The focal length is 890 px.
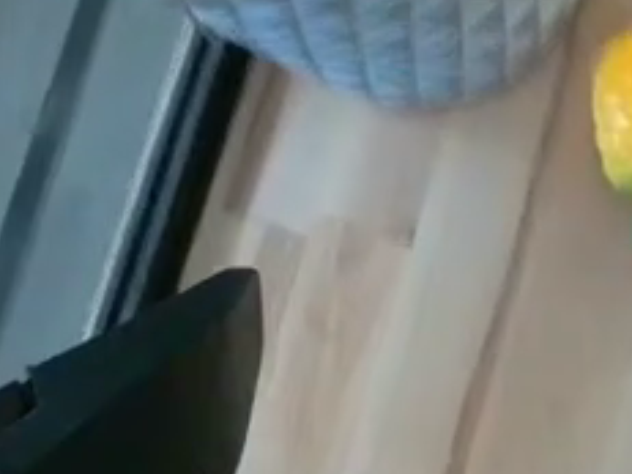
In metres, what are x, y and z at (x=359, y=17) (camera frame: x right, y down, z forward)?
(0.012, -0.060, 0.240)

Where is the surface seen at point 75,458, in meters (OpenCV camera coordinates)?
(-0.017, 0.016, 0.070)

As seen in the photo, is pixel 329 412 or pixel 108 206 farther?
pixel 108 206

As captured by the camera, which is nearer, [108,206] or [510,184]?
[510,184]

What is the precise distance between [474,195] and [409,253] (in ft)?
0.11

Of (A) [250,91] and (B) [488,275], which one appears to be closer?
(B) [488,275]

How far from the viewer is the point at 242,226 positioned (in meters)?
0.37

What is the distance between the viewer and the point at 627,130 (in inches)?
9.65

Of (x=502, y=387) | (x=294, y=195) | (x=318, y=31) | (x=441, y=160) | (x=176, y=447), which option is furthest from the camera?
(x=294, y=195)

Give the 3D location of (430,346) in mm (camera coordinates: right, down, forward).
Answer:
(41, 38, 313)

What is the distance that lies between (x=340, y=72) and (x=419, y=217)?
68mm

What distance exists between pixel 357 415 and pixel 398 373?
0.071ft

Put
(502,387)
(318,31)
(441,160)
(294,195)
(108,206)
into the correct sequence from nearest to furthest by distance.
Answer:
(318,31) < (502,387) < (441,160) < (294,195) < (108,206)

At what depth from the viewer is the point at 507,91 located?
0.31m

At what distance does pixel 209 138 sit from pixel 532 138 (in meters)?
0.14

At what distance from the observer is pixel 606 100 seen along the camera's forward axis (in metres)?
0.25

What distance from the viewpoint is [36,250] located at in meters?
1.70

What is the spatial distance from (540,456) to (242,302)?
0.698 feet

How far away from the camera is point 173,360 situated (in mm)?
85

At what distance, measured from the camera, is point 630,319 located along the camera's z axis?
0.28m

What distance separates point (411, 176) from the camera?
32.6cm

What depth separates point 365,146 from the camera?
0.34 metres
